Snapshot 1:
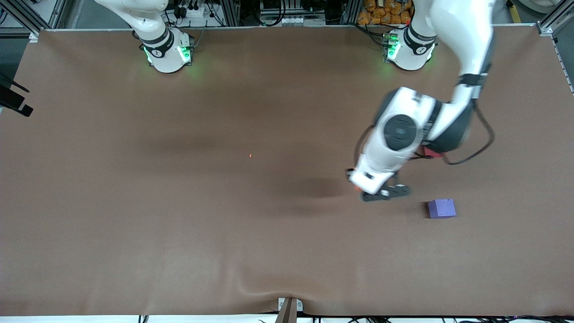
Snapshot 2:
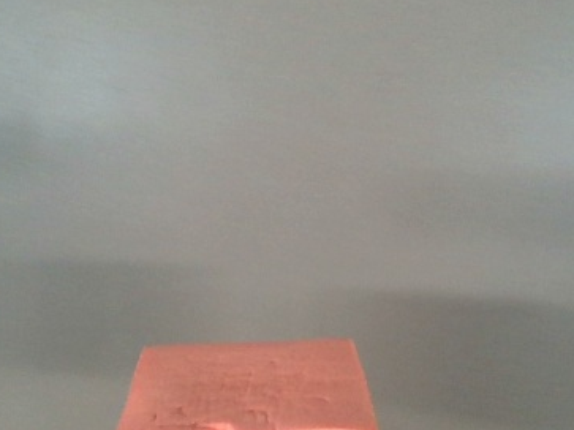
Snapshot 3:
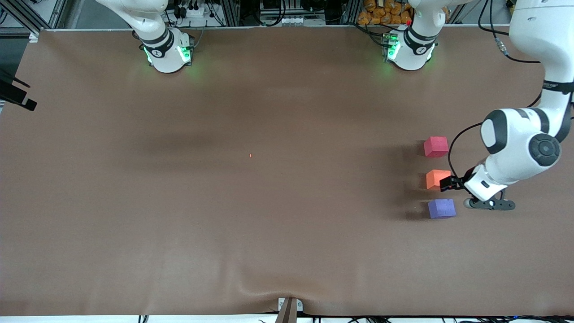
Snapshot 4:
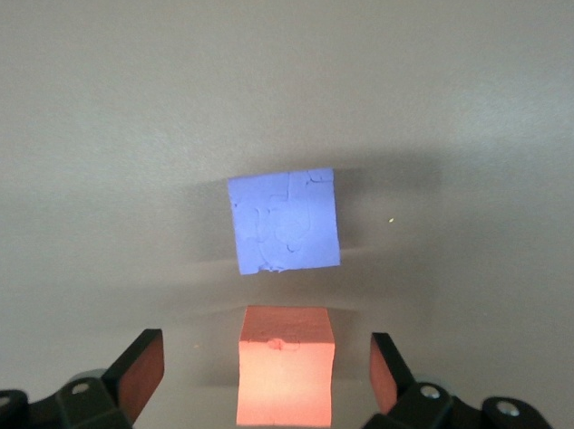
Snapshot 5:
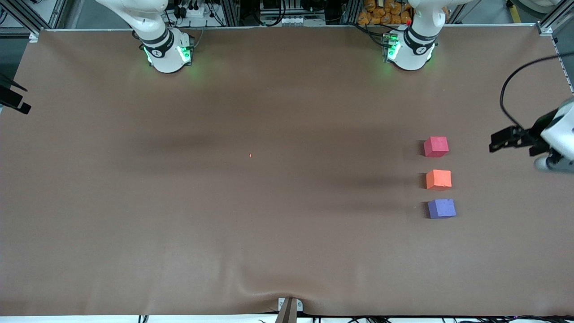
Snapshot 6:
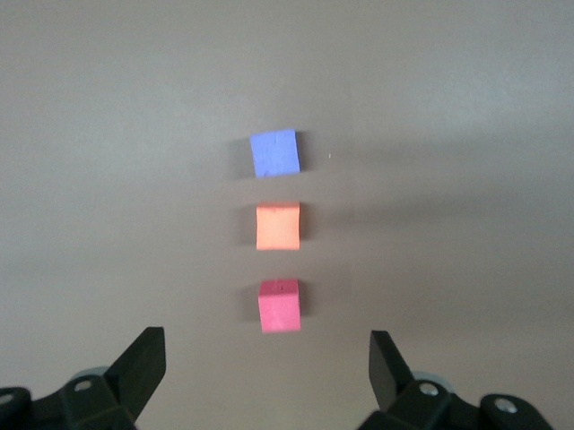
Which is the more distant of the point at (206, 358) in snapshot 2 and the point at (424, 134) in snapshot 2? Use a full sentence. In terms of distance to the camera, between the point at (206, 358) in snapshot 2 and the point at (424, 134) in snapshot 2 the larger belongs to the point at (424, 134) in snapshot 2.
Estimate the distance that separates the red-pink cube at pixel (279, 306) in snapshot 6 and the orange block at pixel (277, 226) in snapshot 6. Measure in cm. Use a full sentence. Measured point to point, the red-pink cube at pixel (279, 306) in snapshot 6 and the orange block at pixel (277, 226) in snapshot 6 are 12.3 centimeters apart.
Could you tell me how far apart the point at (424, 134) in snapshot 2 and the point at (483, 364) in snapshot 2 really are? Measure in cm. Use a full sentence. Going straight from the point at (424, 134) in snapshot 2 to the point at (483, 364) in snapshot 2 covers 13.2 centimeters.
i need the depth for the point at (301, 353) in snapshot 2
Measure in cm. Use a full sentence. From the lens, the point at (301, 353) in snapshot 2 is about 17.4 centimeters away.
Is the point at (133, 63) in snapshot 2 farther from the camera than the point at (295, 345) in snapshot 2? Yep
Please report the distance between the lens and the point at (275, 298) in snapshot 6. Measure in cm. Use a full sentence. The distance between the lens and the point at (275, 298) in snapshot 6 is 52.0 centimeters.
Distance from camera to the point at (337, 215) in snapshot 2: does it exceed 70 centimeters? Nope
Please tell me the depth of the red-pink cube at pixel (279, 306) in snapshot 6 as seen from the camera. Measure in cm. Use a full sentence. Measured from the camera, the red-pink cube at pixel (279, 306) in snapshot 6 is 52.3 centimeters away.
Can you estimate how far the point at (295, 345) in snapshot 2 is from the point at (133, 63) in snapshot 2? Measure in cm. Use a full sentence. As the crow flies, the point at (133, 63) in snapshot 2 to the point at (295, 345) in snapshot 2 is 21.5 centimeters.
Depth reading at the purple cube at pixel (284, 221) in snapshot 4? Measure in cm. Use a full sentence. The scene depth at the purple cube at pixel (284, 221) in snapshot 4 is 20.7 centimeters.
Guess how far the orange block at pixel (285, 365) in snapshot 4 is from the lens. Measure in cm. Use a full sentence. Along the camera's viewing axis, the orange block at pixel (285, 365) in snapshot 4 is 22.3 centimeters out.
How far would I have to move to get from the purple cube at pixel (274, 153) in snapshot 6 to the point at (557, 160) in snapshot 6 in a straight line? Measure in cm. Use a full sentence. Going straight from the purple cube at pixel (274, 153) in snapshot 6 to the point at (557, 160) in snapshot 6 covers 43.9 centimeters.
